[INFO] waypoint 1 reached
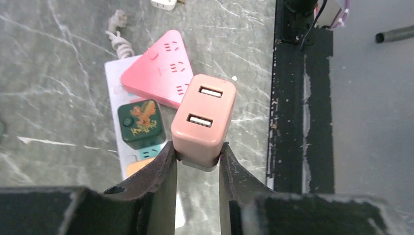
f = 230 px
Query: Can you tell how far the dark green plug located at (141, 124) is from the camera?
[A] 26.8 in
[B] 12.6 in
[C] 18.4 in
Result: B
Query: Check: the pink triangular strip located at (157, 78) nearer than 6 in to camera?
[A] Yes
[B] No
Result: B
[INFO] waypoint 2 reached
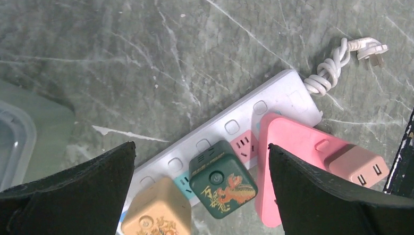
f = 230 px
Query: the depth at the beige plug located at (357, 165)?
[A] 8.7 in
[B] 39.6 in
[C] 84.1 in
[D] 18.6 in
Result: A
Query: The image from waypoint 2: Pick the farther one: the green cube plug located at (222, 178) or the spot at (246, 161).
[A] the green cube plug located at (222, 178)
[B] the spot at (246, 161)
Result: B
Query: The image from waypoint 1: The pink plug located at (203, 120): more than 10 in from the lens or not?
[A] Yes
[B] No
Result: B
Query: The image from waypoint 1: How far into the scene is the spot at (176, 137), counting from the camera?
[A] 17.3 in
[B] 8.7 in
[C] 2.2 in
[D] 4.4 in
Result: D
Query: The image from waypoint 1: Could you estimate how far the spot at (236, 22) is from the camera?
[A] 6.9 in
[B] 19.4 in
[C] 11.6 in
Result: B
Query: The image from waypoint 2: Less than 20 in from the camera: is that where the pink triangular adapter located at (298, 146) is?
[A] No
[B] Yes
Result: B
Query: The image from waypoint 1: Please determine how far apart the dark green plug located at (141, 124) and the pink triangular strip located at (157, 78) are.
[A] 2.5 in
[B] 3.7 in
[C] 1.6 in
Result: B
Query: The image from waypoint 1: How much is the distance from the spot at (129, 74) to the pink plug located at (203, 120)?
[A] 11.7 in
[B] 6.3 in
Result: A
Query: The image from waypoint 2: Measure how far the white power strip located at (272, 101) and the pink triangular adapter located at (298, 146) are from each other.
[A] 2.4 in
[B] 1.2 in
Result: A
